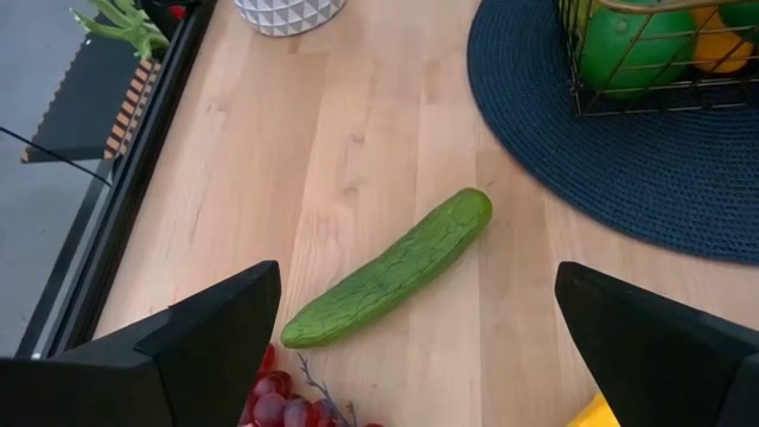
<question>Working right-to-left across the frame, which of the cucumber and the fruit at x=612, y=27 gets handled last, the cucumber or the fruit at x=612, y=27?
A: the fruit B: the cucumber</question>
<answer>B</answer>
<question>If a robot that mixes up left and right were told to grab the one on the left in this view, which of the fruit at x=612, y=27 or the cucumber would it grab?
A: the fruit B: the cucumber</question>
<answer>A</answer>
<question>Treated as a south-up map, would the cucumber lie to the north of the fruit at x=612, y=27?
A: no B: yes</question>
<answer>B</answer>
